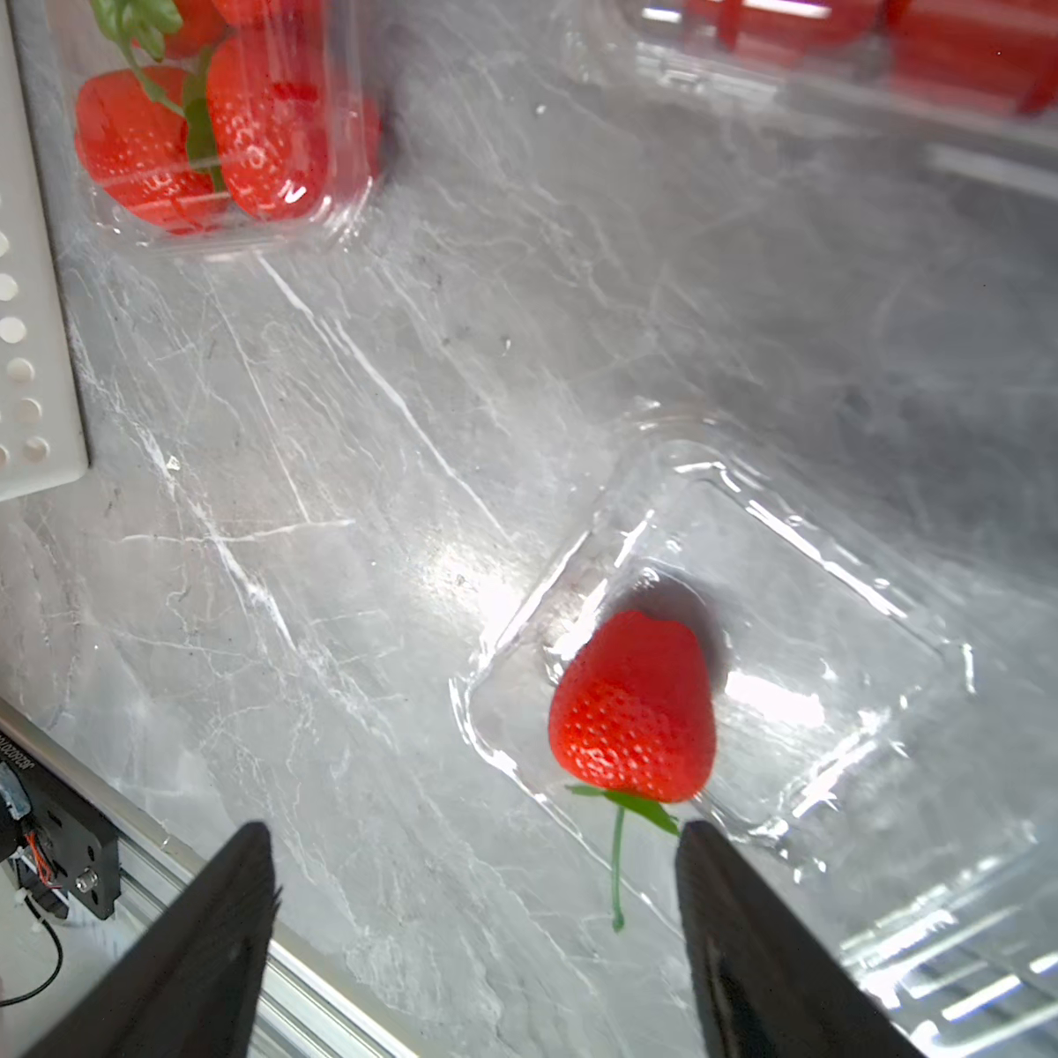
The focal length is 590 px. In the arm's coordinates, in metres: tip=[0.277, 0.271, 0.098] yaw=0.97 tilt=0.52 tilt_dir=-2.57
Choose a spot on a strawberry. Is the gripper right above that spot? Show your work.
Strawberry: pixel (631, 729)
Where the gripper would land: (585, 689)
Error right in the picture ≈ 0.011 m
Error up in the picture ≈ -0.006 m
Picture right, in the arm's axes = (cos(yaw), sin(yaw)) = (cos(0.97), sin(0.97)) = (0.565, 0.825)
Picture up, in the arm's axes = (-sin(yaw), cos(yaw)) = (-0.825, 0.565)
Move = error right × picture right + error up × picture up = 0.011 × (0.565, 0.825) + (-0.006) × (-0.825, 0.565) = (0.011, 0.006) m
Goal = tip + move = (0.277, 0.271) + (0.011, 0.006) = (0.288, 0.277) m
Distance to move = √(0.011² + 0.006²) = 0.013 m
Lined up (within 0.02 m)? 0.013 < 0.02, so yes
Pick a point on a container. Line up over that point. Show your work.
Container: pixel (220, 97)
Where the gripper would land: (585, 689)
Error right in the picture ≈ -0.092 m
Error up in the picture ≈ 0.125 m
Picture right, in the arm's axes = (cos(yaw), sin(yaw)) = (cos(0.97), sin(0.97)) = (0.565, 0.825)
Picture up, in the arm's axes = (-sin(yaw), cos(yaw)) = (-0.825, 0.565)
Move = error right × picture right + error up × picture up = -0.092 × (0.565, 0.825) + 0.125 × (-0.825, 0.565) = (-0.155, -0.005) m
Goal = tip + move = (0.277, 0.271) + (-0.155, -0.005) = (0.122, 0.266) m
Distance to move = √((-0.155)² + (-0.005)²) = 0.155 m
Lined up before the move (within 0.02 m)? 0.155 ≥ 0.02, so no
